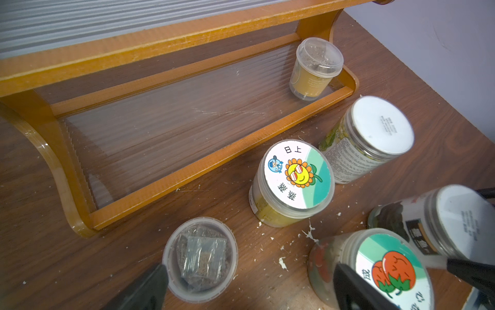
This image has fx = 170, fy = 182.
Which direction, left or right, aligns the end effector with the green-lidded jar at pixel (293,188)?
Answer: Right
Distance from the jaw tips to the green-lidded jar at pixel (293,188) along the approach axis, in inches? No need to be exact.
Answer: 4 in
